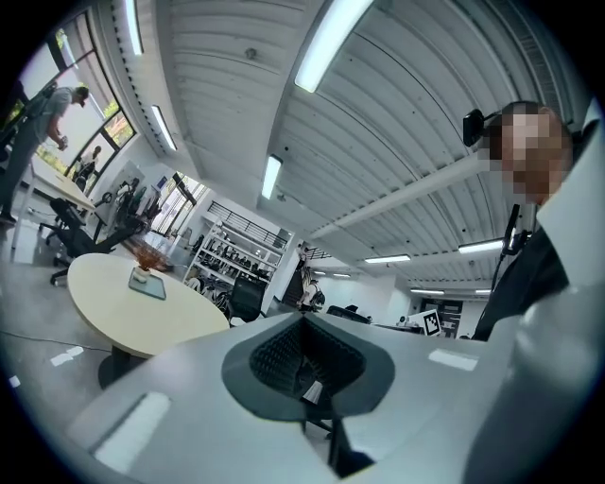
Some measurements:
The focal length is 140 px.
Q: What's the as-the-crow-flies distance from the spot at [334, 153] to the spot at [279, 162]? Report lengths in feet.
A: 2.5
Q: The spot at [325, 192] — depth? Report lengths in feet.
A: 8.4
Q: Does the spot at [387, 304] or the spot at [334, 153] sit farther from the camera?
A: spot at [387, 304]
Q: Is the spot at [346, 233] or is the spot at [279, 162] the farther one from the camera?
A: spot at [346, 233]
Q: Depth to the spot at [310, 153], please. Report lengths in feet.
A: 6.2
